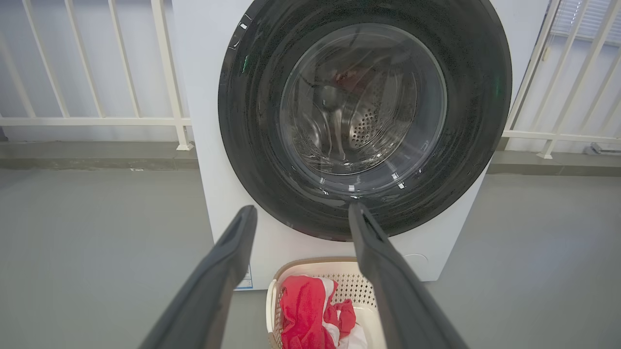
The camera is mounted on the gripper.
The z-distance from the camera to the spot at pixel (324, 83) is 15.7 in.
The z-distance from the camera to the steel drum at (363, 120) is 17.6 in.
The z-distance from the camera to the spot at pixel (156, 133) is 45.0 in.
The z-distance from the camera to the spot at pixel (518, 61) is 15.2 in.
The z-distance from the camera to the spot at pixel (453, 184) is 16.9 in.
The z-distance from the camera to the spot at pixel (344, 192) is 18.9 in.
